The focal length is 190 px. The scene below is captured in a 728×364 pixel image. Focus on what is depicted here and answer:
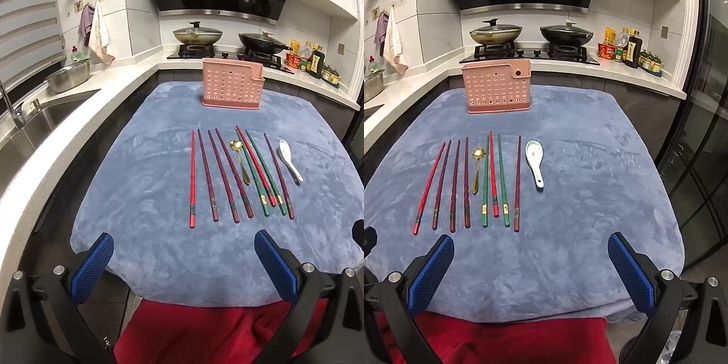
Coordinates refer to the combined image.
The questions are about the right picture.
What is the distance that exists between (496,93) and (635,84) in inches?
28.80

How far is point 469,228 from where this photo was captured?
27.4cm

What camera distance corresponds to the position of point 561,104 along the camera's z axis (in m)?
0.561

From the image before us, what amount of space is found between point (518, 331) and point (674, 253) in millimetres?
275

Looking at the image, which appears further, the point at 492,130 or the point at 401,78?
the point at 401,78

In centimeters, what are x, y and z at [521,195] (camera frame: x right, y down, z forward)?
(-4.1, 2.3, 32.3)

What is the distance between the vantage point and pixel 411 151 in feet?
1.270

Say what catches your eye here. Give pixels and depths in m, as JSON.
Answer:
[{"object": "pink perforated utensil holder", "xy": [497, 85], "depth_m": 0.449}, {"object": "white ceramic spoon", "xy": [535, 164], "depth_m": 0.364}, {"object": "gold spoon", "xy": [477, 171], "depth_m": 0.355}, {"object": "blue cloth", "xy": [592, 192], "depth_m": 0.335}]

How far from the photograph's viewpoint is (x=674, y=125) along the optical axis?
3.231 feet

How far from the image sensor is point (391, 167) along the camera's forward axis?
349mm

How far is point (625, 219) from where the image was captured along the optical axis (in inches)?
11.85

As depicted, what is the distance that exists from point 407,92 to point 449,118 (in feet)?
0.995

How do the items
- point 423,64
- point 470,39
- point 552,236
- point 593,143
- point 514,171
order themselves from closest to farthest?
point 552,236 < point 514,171 < point 593,143 < point 423,64 < point 470,39

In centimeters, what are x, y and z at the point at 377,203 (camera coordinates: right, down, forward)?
(-35.4, 4.6, 28.0)

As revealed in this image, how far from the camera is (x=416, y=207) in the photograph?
0.288 m

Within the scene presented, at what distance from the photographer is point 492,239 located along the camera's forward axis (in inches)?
10.45

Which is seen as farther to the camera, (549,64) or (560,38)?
(560,38)

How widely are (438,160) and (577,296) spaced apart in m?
0.377
